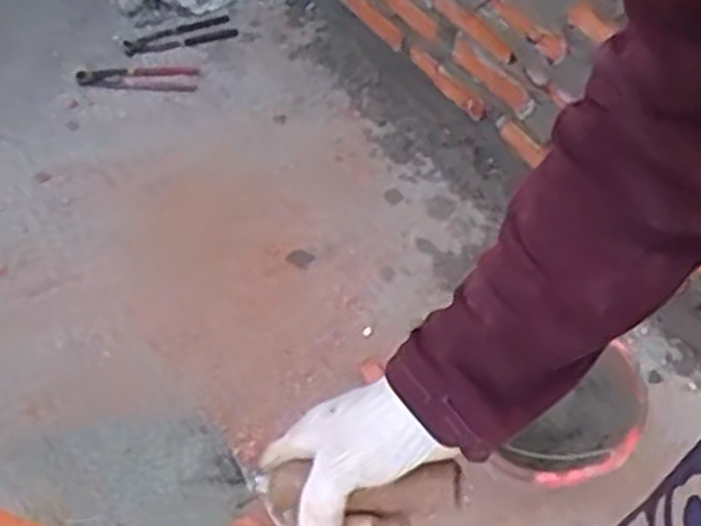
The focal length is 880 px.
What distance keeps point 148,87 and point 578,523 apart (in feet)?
3.49

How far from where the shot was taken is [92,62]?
1.67m

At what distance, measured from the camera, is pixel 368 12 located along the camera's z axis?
1.65m

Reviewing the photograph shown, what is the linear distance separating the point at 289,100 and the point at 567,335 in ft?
4.11

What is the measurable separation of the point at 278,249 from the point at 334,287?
0.378ft

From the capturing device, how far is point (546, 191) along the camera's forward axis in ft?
1.45

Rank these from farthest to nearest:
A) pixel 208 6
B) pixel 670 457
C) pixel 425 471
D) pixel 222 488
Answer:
pixel 208 6, pixel 670 457, pixel 222 488, pixel 425 471

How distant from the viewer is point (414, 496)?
0.52 m

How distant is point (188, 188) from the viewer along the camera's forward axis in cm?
152.2

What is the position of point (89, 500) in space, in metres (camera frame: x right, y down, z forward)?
(-0.167, 0.152, 0.566)

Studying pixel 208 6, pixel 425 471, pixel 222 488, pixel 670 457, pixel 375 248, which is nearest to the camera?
pixel 425 471

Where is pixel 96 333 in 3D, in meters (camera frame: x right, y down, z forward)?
(-0.386, 0.107, 1.347)

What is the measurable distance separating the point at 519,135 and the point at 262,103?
485mm

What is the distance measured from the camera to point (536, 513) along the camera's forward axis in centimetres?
122.0

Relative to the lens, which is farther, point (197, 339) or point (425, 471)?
point (197, 339)

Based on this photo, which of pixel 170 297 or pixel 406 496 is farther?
pixel 170 297

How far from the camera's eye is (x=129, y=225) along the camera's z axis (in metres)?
1.50

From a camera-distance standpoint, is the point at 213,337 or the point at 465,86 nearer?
the point at 213,337

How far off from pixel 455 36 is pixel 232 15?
49.3 cm

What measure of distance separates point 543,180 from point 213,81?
130.1 centimetres

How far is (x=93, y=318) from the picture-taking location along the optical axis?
53.58 inches

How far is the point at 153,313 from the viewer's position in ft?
4.53

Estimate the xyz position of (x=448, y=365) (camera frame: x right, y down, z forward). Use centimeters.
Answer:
(5.4, 5.6, 48.3)
